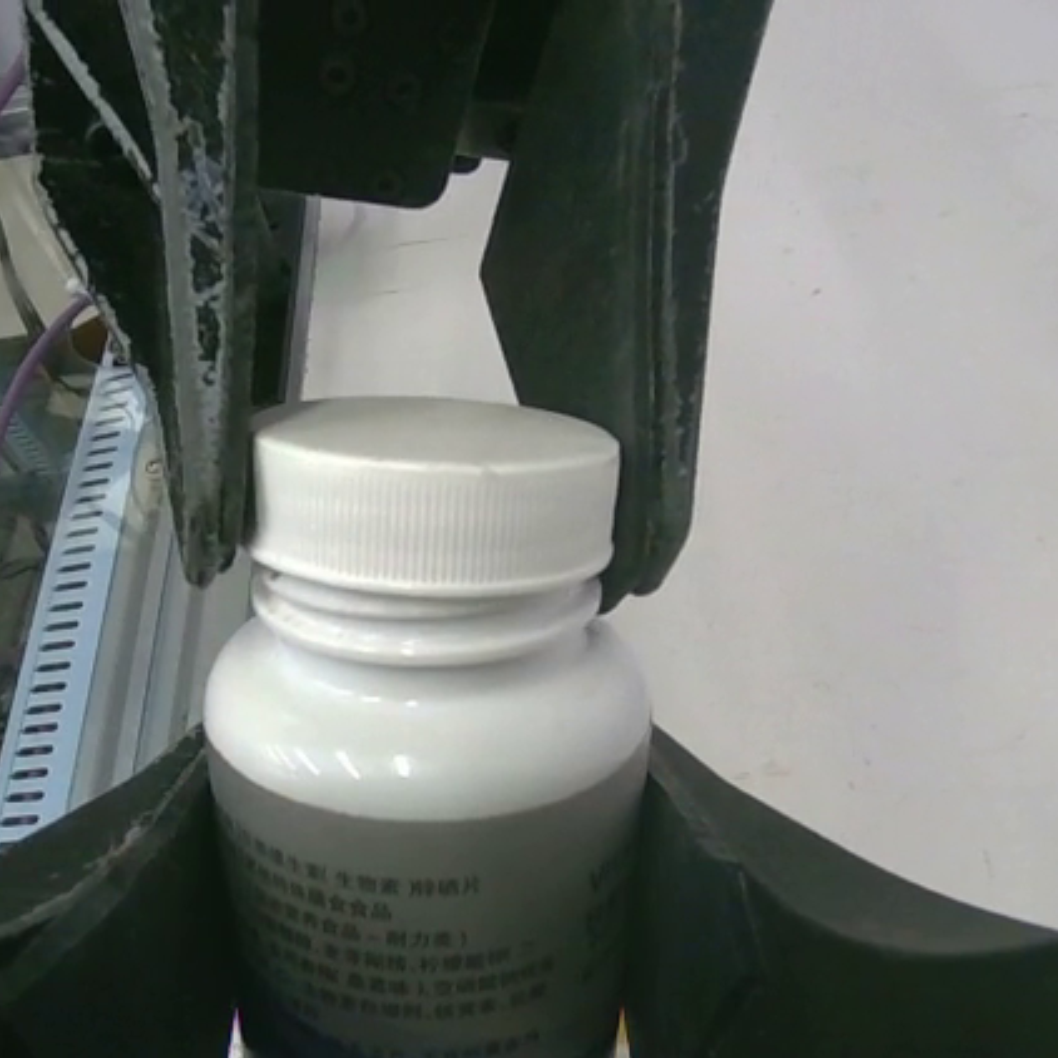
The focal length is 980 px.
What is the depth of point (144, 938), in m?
0.09
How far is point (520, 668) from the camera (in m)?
0.10
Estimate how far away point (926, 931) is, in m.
0.07
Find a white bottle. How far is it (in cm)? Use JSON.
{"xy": [424, 856], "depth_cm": 9.4}
